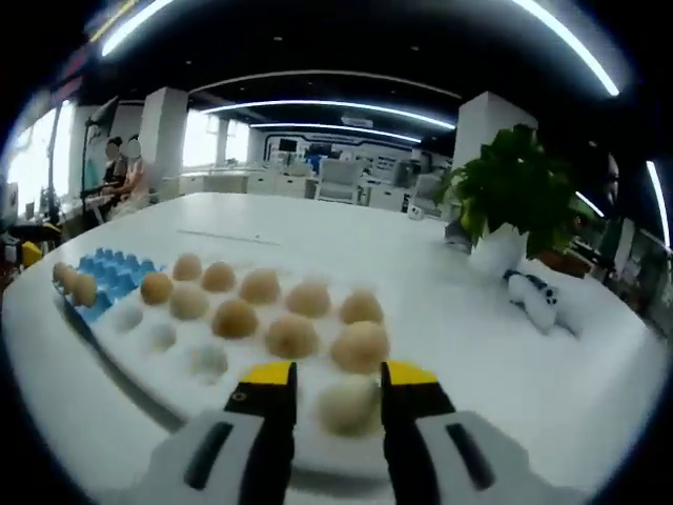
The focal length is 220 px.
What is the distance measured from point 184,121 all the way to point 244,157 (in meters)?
2.91

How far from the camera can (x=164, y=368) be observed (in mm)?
107

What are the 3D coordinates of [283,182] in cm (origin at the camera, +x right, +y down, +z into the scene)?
(-67.2, -93.0, 246.7)

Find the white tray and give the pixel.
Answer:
(126, 363)

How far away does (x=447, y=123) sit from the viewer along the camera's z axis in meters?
4.02

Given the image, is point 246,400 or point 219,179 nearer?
point 246,400

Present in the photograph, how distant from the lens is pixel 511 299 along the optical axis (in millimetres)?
313

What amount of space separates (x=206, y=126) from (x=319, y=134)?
3370 millimetres

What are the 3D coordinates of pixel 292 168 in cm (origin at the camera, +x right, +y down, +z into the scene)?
(-61.3, -119.8, 267.6)

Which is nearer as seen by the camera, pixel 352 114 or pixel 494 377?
pixel 494 377

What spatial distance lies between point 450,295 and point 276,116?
713.6 centimetres

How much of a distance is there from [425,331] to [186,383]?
0.783ft

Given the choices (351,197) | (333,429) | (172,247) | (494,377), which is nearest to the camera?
(333,429)

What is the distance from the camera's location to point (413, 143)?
5660 millimetres

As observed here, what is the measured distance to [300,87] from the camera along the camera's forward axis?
3.60m

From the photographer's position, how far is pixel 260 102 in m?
4.06

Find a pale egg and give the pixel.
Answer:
(347, 405)

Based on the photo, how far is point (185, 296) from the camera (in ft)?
0.54

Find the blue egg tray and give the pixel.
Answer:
(110,276)

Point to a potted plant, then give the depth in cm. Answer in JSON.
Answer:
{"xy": [515, 200], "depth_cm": 30.0}

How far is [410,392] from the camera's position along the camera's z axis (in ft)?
0.25
